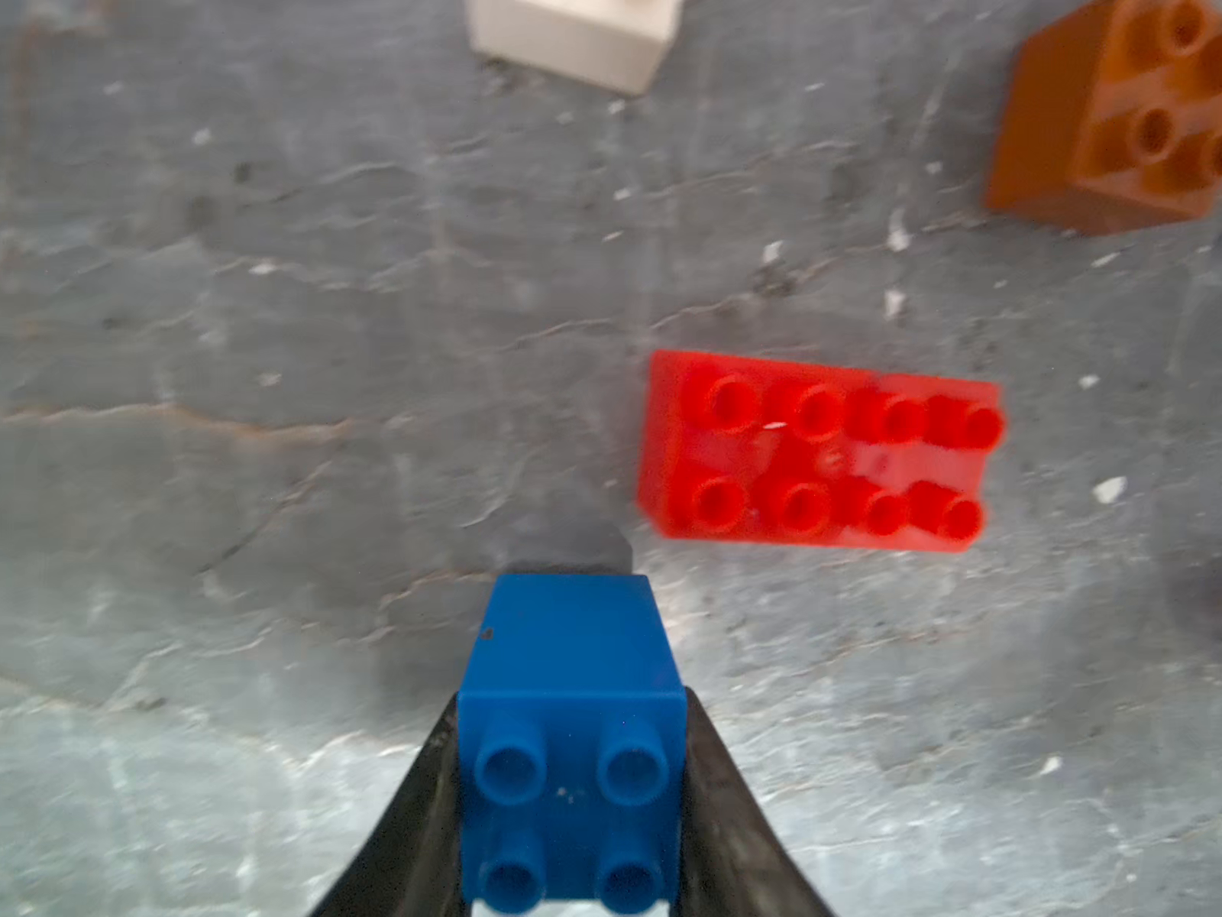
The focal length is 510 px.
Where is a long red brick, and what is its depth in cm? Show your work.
Location: (818, 454)
Opposite edges: (812, 545), (830, 367)
Size in the image = √((830 - 812)² + (545 - 367)²) = 179 px
Actual size ≈ 3.1 cm
Depth = focal length × actual size / size in the image = 510 × 3.1 / 179 = 8.8 cm
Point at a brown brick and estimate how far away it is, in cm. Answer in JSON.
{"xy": [1142, 110], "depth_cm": 8.8}
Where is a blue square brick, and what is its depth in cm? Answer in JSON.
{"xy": [570, 659], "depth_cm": 7.7}
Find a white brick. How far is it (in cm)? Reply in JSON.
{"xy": [573, 37], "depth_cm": 8.3}
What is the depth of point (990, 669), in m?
0.130
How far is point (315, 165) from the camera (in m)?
0.092
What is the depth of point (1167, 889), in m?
0.151
